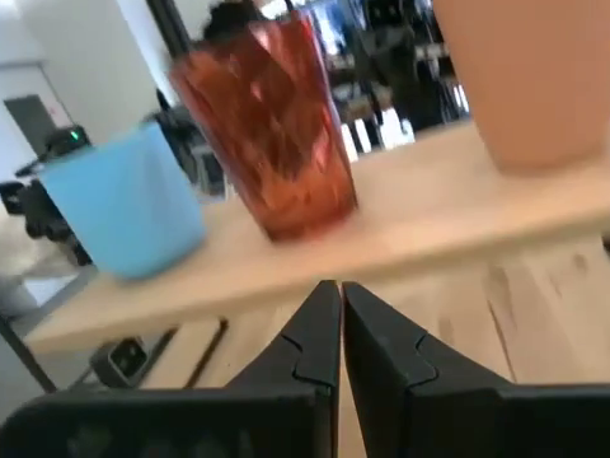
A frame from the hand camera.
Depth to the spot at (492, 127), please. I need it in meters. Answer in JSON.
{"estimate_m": 0.211}
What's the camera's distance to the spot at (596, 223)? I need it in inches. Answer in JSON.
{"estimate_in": 6.3}
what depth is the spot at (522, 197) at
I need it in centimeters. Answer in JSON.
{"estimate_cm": 19.1}
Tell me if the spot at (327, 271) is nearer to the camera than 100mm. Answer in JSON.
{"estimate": false}
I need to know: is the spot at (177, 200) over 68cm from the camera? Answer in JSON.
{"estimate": false}
